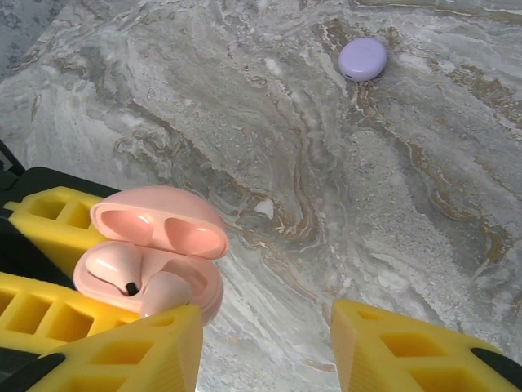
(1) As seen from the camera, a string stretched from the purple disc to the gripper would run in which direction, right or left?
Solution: left
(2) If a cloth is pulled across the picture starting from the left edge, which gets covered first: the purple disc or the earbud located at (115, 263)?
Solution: the earbud
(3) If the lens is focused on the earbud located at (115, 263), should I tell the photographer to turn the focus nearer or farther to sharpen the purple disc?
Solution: farther
